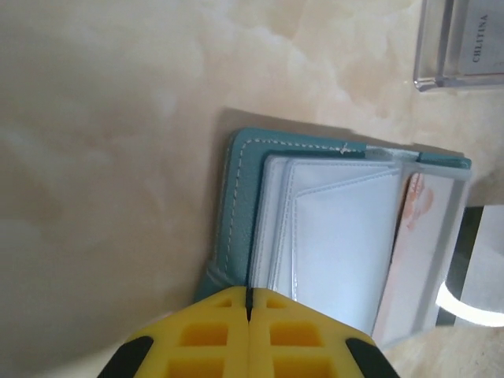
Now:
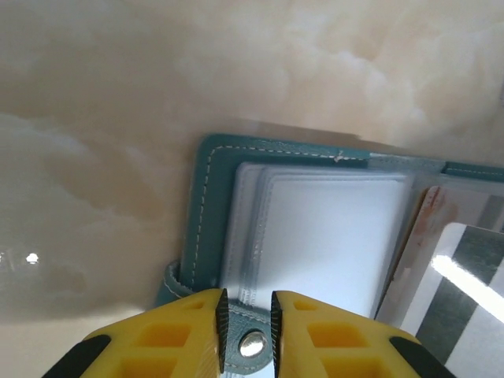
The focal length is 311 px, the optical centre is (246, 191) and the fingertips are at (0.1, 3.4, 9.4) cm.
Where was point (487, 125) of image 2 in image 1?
[408, 109]
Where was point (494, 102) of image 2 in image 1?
[408, 84]
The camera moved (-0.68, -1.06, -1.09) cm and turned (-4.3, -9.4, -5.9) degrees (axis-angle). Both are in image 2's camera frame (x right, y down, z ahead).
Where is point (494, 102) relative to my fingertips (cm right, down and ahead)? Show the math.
Same point in image 1: (408, 84)
Lens distortion: small
Without the rotation = (408, 84) rotated by (4.3, 9.4, 5.9) degrees = (499, 66)
Parallax in y = 66 - 102 = -36 px
Pixels from centre = 66 - 191 = -125 px
Depth = (focal length × move down - pixels from centre × move ahead) / parallax = (311 × (-1.06) - (-125) × (-1.09)) / (-36) = (-329.66 - 136.25) / (-36) = -465.91 / (-36) = 12.9 cm
Right of the camera = (x - centre x) × depth / focal length = (494 - 246) × 12.9 / 311 = 10.3 cm
Down from the camera = (y - centre y) × depth / focal length = (102 - 191) × 12.9 / 311 = -3.7 cm
From the fingertips = (right, down, depth) - fingertips = (10.3, -3.7, 12.9) - (0.1, 3.4, 9.4) = (10.2, -7.1, 3.5) cm
Between the fingers? no
